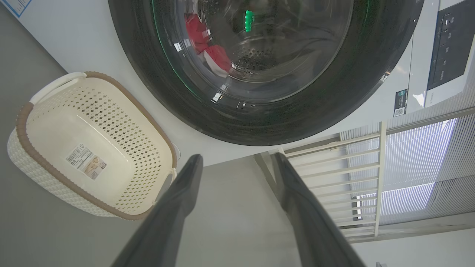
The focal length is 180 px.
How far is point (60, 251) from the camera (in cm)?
32.8
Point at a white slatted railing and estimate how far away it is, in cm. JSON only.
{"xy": [333, 174], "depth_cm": 174.9}
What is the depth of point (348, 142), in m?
1.501
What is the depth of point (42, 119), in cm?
35.1
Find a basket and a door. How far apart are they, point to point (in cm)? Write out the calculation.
Basket: at (111, 111), depth ≈ 44.0 cm
Door: at (333, 100), depth ≈ 35.3 cm
Offset across the image ≈ 50.5 cm
Depth offset = 44.0 - 35.3 = 8.7 cm
Straight-line distance = √(offset across the image² + depth offset²) = √(50.5² + 8.7²) = 51.2 cm
